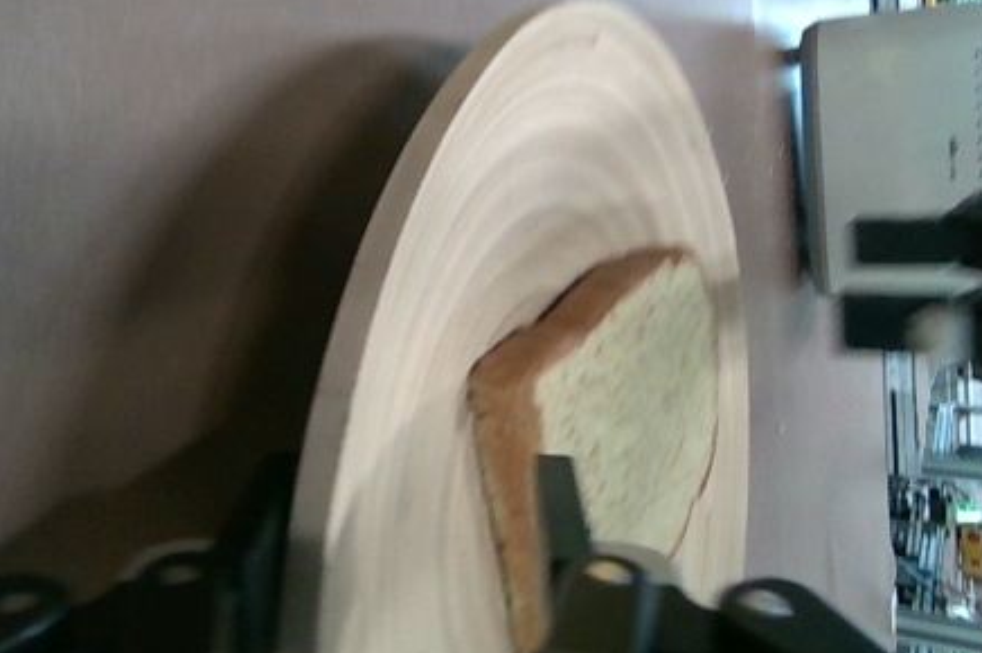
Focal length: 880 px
Input: Give me the side offset to the bread @ (604, 386), measured from the fingertips. Give it in inches.
Output: 2.0 inches to the right
Input: How far to go forward till I'm level with the bread @ (604, 386) (inches)?
Output: 4.0 inches
